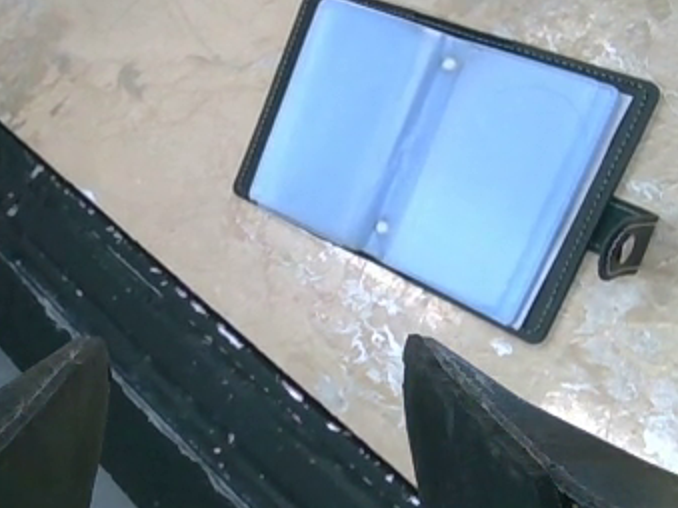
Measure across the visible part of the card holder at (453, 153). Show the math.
Real size: about 10.0 cm
Edge pixels: (416, 281), (506, 41)
Size in the image = sqrt((506 - 416)^2 + (281 - 41)^2) = 256 px
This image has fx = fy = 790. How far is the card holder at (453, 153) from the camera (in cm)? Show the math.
Depth = focal length * real size / size in the image = 790 * 10.0 / 256 = 30.9 cm
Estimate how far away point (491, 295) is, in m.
0.305
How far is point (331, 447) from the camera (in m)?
0.351
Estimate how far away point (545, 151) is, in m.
0.292
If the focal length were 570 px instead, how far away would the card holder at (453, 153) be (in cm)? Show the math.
Depth = focal length * real size / size in the image = 570 * 10.0 / 256 = 22.3 cm
